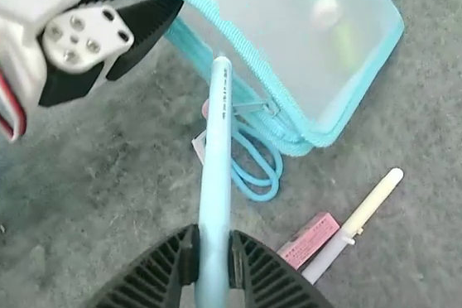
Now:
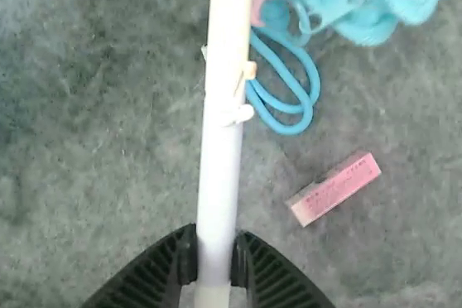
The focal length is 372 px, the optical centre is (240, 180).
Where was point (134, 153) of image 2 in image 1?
[143, 223]
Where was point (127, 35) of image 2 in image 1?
[138, 134]
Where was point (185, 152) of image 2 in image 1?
[183, 220]
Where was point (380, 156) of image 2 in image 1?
[336, 215]
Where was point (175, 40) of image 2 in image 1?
[174, 136]
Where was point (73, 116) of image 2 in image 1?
[95, 195]
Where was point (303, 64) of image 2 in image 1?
[269, 149]
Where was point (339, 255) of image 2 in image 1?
hidden
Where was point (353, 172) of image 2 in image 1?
[317, 227]
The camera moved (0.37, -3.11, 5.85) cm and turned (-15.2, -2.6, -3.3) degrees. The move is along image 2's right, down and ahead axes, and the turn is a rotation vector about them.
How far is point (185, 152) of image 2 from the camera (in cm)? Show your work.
In image 1: (183, 220)
Lens distortion: small
Corrected for the turn = (183, 220) rotated by (15.2, 2.6, 3.3) degrees = (201, 118)
Shift in y = 118 - 152 = -34 px
Pixels from centre = 118 - 180 = -62 px
Depth = (focal length * move down - pixels from centre * move ahead) / shift = (372 * (-3.11) - (-62) * 5.85) / (-34) = (-1156.92 - (-362.7)) / (-34) = -794.22 / (-34) = 23.4 cm
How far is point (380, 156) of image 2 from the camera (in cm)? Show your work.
In image 1: (336, 215)
Lens distortion: small
Corrected for the turn = (336, 215) rotated by (15.2, 2.6, 3.3) degrees = (356, 122)
Shift in y = 122 - 156 = -34 px
Pixels from centre = 122 - 180 = -58 px
Depth = (focal length * move down - pixels from centre * move ahead) / shift = (372 * (-3.11) - (-58) * 5.85) / (-34) = (-1156.92 - (-339.3)) / (-34) = -817.62 / (-34) = 24.0 cm
